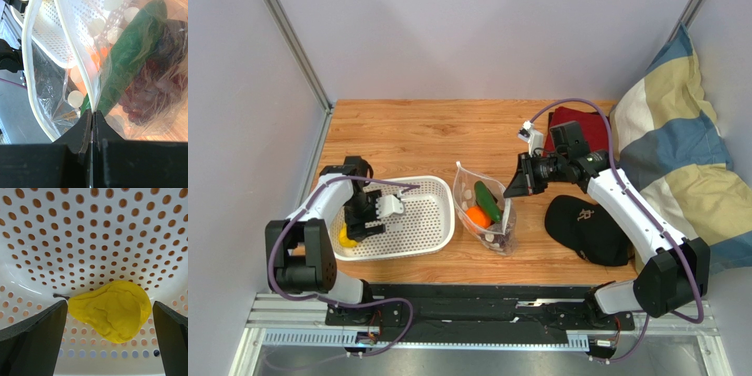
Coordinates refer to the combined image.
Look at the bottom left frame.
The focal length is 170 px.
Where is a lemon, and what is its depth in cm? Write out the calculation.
Position in the image: (110, 311)
Edges: (89, 324), (118, 280)
Apparent size = √((118 - 89)² + (324 - 280)²) = 53 px
Real size ≈ 5.2 cm
Distance = focal length · real size / apparent size = 170 · 5.2 / 53 = 16.7 cm
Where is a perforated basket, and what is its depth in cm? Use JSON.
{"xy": [98, 235], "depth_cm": 14.9}
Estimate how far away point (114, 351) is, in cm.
18.5
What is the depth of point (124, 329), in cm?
15.0
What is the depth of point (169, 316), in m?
0.108
